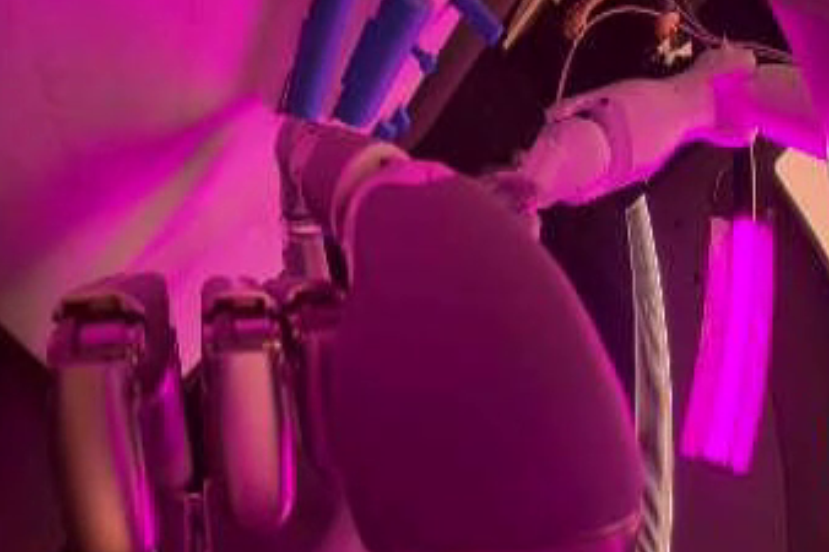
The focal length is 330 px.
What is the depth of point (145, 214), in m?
0.108
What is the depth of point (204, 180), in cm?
13.1
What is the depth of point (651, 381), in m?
1.747
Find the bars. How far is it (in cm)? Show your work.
Pixel: (383, 50)
Endpoints: (360, 40), (405, 60)
Span in pixels = sqrt((405 - 360)**2 + (60 - 40)**2) = 49 px
Actual span ~ 2.1 cm
Distance = focal length * actual span / span in pixels = 330 * 2.1 / 49 = 14.1 cm
